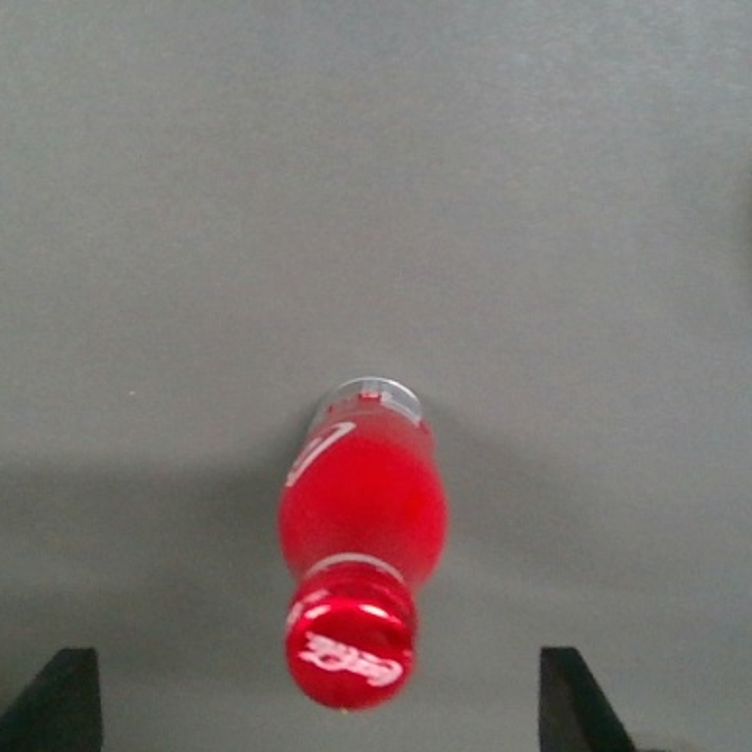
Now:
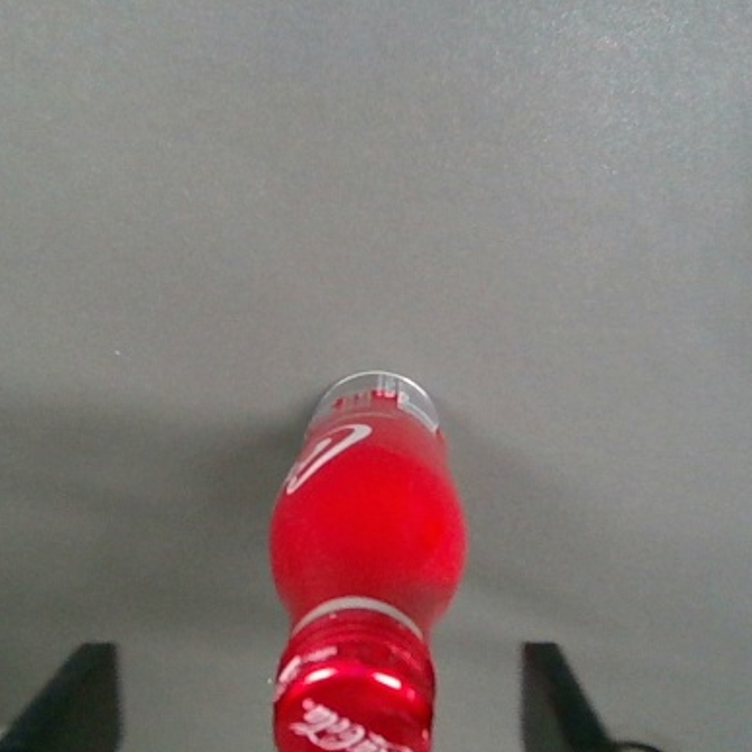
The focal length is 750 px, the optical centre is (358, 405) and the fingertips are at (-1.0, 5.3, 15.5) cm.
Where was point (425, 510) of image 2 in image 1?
[407, 485]
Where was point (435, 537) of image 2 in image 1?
[417, 506]
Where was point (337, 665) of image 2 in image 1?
[331, 602]
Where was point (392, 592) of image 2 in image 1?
[379, 549]
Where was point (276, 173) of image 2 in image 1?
[250, 215]
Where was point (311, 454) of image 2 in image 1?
[304, 452]
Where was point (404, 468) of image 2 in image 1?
[386, 452]
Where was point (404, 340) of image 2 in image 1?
[384, 346]
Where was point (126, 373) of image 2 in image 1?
[141, 410]
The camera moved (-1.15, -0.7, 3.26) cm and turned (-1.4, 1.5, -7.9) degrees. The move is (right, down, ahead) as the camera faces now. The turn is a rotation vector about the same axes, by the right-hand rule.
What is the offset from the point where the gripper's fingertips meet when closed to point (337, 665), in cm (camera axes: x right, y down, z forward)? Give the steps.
Same point in image 1: (331, 602)
Lens distortion: small
With the camera's turn undone = (331, 602) rotated by (1.4, -1.5, 7.9) degrees = (286, 576)
Disparity in y = 576 − 665 = -89 px
Pixels from centre = 576 − 405 = 171 px
Depth = (focal length × move down − pixels from centre × move ahead) / disparity = (750 × (-0.7) − 171 × 3.26) / (-89) = (-525 − 557.46) / (-89) = -1082.46 / (-89) = 12.2 cm
Right of the camera = (x − centre x) × depth / focal length = (337 − 358) × 12.2 / 750 = -0.3 cm
Down from the camera = (y − centre y) × depth / focal length = (665 − 405) × 12.2 / 750 = 4.2 cm
Offset = (right, down, depth) − fingertips = (-0.3, 4.2, 12.2) − (-1.0, 5.3, 15.5) = (0.7, -1.1, -3.3) cm
Would closing now pinch that exact spot? maybe
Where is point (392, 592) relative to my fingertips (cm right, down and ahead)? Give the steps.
Same point in image 1: (379, 549)
Lens distortion: small
With the camera's turn undone = (379, 549) rotated by (1.4, -1.5, 7.9) degrees = (341, 530)
Disparity in y = 530 − 592 = -62 px
Pixels from centre = 530 − 405 = 125 px
Depth = (focal length × move down − pixels from centre × move ahead) / disparity = (750 × (-0.7) − 125 × 3.26) / (-62) = (-525 − 407.5) / (-62) = -932.5 / (-62) = 15.0 cm
Right of the camera = (x − centre x) × depth / focal length = (392 − 358) × 15.0 / 750 = 0.7 cm
Down from the camera = (y − centre y) × depth / focal length = (592 − 405) × 15.0 / 750 = 3.7 cm
Offset = (right, down, depth) − fingertips = (0.7, 3.7, 15.0) − (-1.0, 5.3, 15.5) = (1.7, -1.6, -0.5) cm
Would closing now pinch that exact spot? maybe
